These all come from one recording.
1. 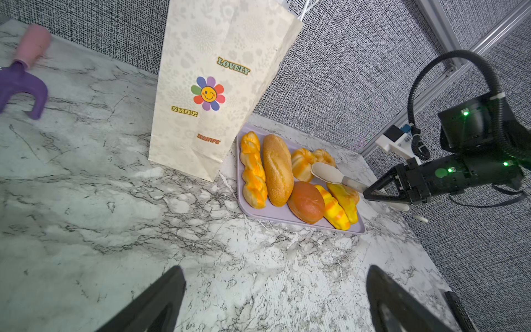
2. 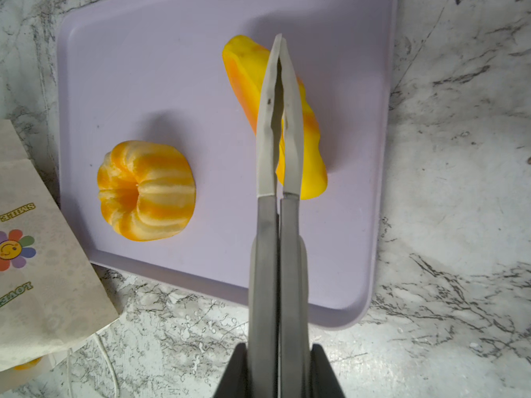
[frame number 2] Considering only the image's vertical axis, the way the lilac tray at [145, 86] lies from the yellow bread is up.
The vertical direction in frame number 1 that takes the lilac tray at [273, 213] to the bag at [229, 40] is up.
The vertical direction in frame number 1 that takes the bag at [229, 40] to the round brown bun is down.
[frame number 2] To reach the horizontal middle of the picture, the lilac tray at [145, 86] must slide right.
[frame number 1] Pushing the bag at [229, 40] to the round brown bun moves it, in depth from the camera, farther
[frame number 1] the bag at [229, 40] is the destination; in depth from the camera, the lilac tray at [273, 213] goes closer
